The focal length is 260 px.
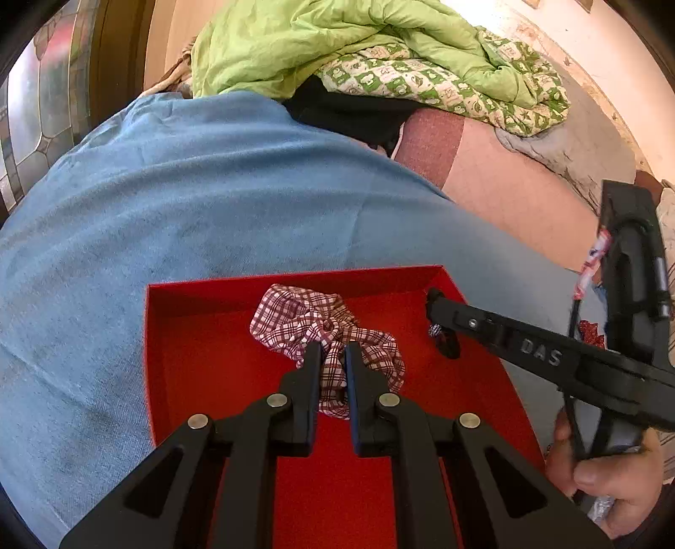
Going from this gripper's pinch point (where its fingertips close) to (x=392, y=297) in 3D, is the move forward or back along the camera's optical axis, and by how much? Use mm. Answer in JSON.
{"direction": "forward", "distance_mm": 92}

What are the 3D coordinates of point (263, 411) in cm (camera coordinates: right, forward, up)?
(-2.3, 7.2, -4.0)

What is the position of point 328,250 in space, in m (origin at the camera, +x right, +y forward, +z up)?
(-0.007, 0.243, 0.030)

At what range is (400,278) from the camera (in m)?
0.214

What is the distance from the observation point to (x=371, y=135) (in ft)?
1.532

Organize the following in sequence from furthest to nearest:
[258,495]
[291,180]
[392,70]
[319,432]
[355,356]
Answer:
1. [392,70]
2. [291,180]
3. [319,432]
4. [355,356]
5. [258,495]

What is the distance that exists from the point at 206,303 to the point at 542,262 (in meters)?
0.628

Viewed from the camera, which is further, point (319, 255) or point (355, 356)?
point (319, 255)

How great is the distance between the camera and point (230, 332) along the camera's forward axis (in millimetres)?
155

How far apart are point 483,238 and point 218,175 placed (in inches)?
16.21

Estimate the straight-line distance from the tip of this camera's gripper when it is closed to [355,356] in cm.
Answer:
2.3

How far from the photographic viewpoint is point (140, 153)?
22.7 cm

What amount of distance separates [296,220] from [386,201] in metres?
0.147

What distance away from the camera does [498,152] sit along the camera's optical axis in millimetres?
411

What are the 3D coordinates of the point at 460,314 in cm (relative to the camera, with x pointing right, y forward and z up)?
(8.0, 15.3, -2.1)

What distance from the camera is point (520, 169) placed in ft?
1.378

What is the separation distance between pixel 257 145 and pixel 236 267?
7.67 inches

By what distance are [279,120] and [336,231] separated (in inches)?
10.17

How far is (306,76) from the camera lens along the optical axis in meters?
0.390

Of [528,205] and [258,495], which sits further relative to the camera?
[528,205]

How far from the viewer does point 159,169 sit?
0.214 m

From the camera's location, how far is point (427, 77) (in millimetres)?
351

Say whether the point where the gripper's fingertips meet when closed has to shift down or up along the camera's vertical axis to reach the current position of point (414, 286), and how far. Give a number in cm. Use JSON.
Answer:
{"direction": "up", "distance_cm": 3.1}

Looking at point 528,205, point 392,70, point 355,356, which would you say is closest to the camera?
point 355,356

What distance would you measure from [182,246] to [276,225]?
9.1cm

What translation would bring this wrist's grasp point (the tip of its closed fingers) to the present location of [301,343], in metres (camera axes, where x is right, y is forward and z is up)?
(-0.018, 0.003, 0.003)

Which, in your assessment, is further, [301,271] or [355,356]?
[301,271]
